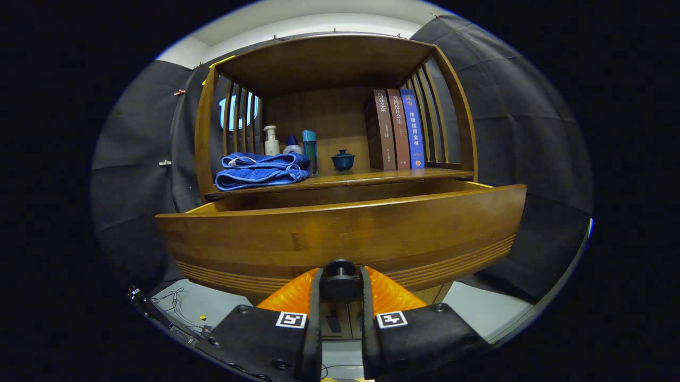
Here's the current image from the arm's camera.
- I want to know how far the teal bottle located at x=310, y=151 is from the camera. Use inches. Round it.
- roughly 18 inches
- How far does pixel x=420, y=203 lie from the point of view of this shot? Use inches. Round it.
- roughly 5 inches
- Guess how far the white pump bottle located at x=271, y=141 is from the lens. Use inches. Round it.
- roughly 18 inches
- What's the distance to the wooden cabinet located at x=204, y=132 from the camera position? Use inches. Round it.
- roughly 10 inches
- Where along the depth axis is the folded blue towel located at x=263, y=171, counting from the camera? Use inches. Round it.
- roughly 11 inches
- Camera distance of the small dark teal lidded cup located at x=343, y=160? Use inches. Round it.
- roughly 19 inches
